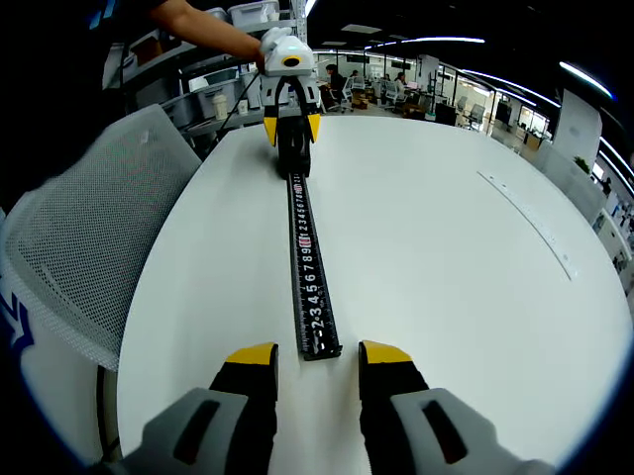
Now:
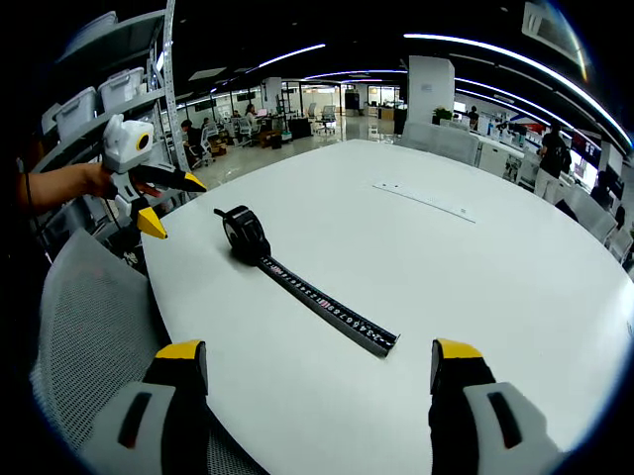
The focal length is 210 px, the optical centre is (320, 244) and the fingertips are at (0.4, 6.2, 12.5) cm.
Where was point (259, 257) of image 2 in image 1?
[293, 172]
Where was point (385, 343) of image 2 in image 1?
[320, 344]
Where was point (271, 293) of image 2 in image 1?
[276, 210]
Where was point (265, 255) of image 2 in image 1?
[301, 173]
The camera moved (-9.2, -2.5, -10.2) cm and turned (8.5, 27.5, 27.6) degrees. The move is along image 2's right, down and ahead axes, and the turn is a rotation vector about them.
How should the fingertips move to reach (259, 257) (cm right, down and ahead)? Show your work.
In image 1: (293, 172)
Lens distortion: small
Corrected for the turn = (293, 172) rotated by (-8.5, -27.5, -27.6) degrees = (149, 244)
Parallax in x = 149 − 259 = -110 px
Pixels from centre = 149 − 320 = -171 px
Depth = (focal length × move right − pixels from centre × move ahead) / parallax = (210 × (-9.2) − (-171) × (-10.2)) / (-110) = (-1932 − 1744.2) / (-110) = -3676.2 / (-110) = 33.4 cm
Right of the camera ≈ -10.2 cm
Down from the camera ≈ 2.3 cm
From the fingertips = (right, down, depth) − fingertips = (-10.2, 2.3, 33.4) − (0.4, 6.2, 12.5) = (-10.6, -3.9, 20.9) cm
Would closing now pinch that exact spot? no
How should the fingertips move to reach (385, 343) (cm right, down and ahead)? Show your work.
In image 1: (320, 344)
Lens distortion: large, but it has little effect on this depth
Corrected for the turn = (320, 344) rotated by (-8.5, -27.5, -27.6) degrees = (276, 405)
Parallax in x = 276 − 385 = -109 px
Pixels from centre = 276 − 320 = -44 px
Depth = (focal length × move right − pixels from centre × move ahead) / parallax = (210 × (-9.2) − (-44) × (-10.2)) / (-109) = (-1932 − 448.8) / (-109) = -2380.8 / (-109) = 21.8 cm
Right of the camera ≈ 7.6 cm
Down from the camera ≈ 11.7 cm
From the fingertips = (right, down, depth) − fingertips = (7.6, 11.7, 21.8) − (0.4, 6.2, 12.5) = (7.2, 5.5, 9.3) cm
Would closing now pinch that exact spot? no
